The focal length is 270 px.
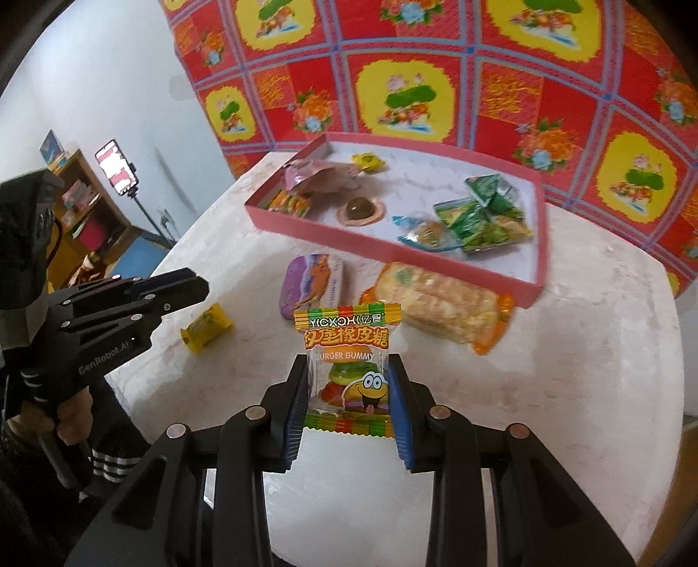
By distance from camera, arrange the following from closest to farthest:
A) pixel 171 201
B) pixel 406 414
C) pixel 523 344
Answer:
pixel 406 414 < pixel 523 344 < pixel 171 201

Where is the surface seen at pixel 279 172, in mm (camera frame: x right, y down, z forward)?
(-82, -139, 281)

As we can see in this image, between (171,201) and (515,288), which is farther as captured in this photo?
(171,201)

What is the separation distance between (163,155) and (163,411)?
68.6cm

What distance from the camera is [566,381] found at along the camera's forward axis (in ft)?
0.468

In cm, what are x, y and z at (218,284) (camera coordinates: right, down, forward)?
(-12.8, -0.8, 23.9)

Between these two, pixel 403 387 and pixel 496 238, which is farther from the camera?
pixel 496 238

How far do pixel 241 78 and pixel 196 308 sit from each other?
1.083 feet

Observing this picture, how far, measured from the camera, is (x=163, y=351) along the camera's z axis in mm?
206

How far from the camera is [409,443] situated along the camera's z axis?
0.068 metres

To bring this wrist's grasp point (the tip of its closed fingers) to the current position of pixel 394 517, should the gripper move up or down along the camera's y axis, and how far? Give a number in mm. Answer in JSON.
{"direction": "down", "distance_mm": 102}

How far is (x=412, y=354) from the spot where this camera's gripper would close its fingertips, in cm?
6.4

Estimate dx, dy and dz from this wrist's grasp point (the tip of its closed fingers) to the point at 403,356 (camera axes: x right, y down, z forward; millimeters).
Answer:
(36, 8, 49)

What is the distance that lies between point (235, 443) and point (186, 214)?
36.53 inches

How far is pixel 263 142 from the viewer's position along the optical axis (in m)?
0.378

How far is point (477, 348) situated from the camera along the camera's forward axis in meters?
0.163

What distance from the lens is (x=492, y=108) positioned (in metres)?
0.201

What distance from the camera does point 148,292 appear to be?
5.33 inches

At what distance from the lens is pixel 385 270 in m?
0.196

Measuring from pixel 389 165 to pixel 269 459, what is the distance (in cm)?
32.5

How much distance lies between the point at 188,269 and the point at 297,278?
0.291 ft

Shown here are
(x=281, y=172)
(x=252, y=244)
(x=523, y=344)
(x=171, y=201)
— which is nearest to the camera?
(x=523, y=344)

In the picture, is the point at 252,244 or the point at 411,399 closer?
the point at 411,399

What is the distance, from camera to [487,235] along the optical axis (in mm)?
190

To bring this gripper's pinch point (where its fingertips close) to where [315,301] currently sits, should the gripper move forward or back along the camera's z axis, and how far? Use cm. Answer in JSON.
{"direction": "forward", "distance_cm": 6.4}

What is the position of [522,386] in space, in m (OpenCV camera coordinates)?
(0.120, 0.065, 0.150)

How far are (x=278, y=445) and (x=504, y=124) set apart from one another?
1.060 ft
